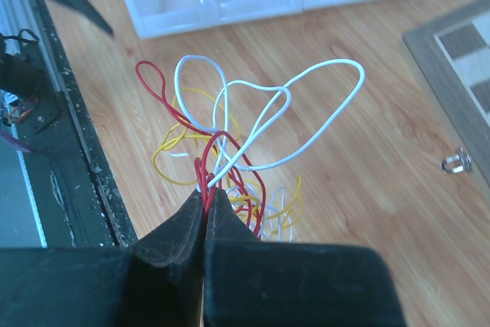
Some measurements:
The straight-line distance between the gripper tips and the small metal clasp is 28.4 cm.
